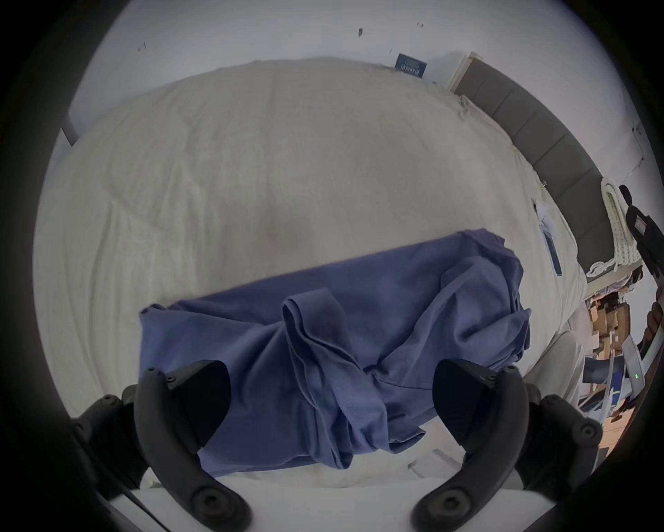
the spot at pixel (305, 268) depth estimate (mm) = 184
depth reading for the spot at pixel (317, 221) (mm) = 204
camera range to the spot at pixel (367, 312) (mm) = 172
